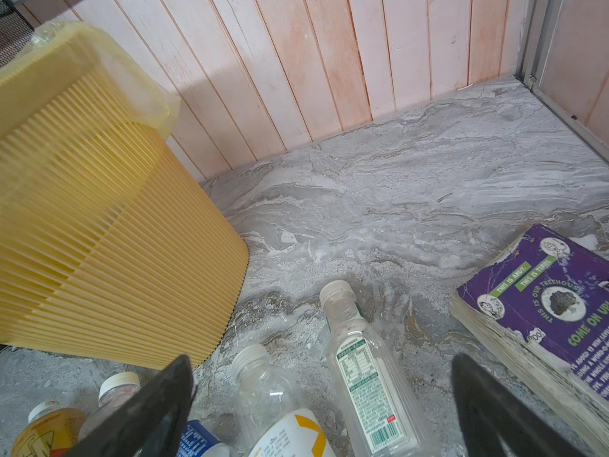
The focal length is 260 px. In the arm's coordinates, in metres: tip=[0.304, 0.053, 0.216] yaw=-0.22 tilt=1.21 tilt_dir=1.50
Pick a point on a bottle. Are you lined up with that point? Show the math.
Bottle: pixel (379, 405)
Where the gripper would land if lowered straight down: (386, 416)
Error right in the image ≈ -0.005 m
Error up in the image ≈ 0.007 m
Image right, in the arm's axes = (cos(yaw), sin(yaw)) = (cos(-0.22), sin(-0.22)) = (0.976, -0.218)
Image up, in the arm's axes = (-sin(yaw), cos(yaw)) = (0.218, 0.976)
Move = error right * image right + error up * image up = -0.005 * (0.976, -0.218) + 0.007 * (0.218, 0.976) = (-0.003, 0.008) m
Target = tip + move = (0.304, 0.053) + (-0.003, 0.008) = (0.301, 0.061) m
Length of the move = sqrt((-0.003)^2 + 0.008^2) = 0.009 m
Lined up (within 0.02 m)? 0.009 < 0.02, so yes
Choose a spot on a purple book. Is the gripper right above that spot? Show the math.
Purple book: pixel (604, 335)
Where the gripper would land if lowered straight down: (386, 416)
Error right in the image ≈ 0.172 m
Error up in the image ≈ 0.045 m
Image right, in the arm's axes = (cos(yaw), sin(yaw)) = (cos(-0.22), sin(-0.22)) = (0.976, -0.218)
Image up, in the arm's axes = (-sin(yaw), cos(yaw)) = (0.218, 0.976)
Move = error right * image right + error up * image up = 0.172 * (0.976, -0.218) + 0.045 * (0.218, 0.976) = (0.178, 0.006) m
Target = tip + move = (0.304, 0.053) + (0.178, 0.006) = (0.482, 0.059) m
Length of the move = sqrt(0.178^2 + 0.006^2) = 0.178 m
Lined up (within 0.02 m)? 0.178 >= 0.02, so no
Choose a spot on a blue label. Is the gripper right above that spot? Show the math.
Blue label: pixel (197, 439)
Where the gripper would land if lowered straight down: (386, 416)
Error right in the image ≈ -0.181 m
Error up in the image ≈ -0.007 m
Image right, in the arm's axes = (cos(yaw), sin(yaw)) = (cos(-0.22), sin(-0.22)) = (0.976, -0.218)
Image up, in the arm's axes = (-sin(yaw), cos(yaw)) = (0.218, 0.976)
Move = error right * image right + error up * image up = -0.181 * (0.976, -0.218) + (-0.007) * (0.218, 0.976) = (-0.178, 0.033) m
Target = tip + move = (0.304, 0.053) + (-0.178, 0.033) = (0.126, 0.086) m
Length of the move = sqrt((-0.178)^2 + 0.033^2) = 0.181 m
Lined up (within 0.02 m)? 0.181 >= 0.02, so no
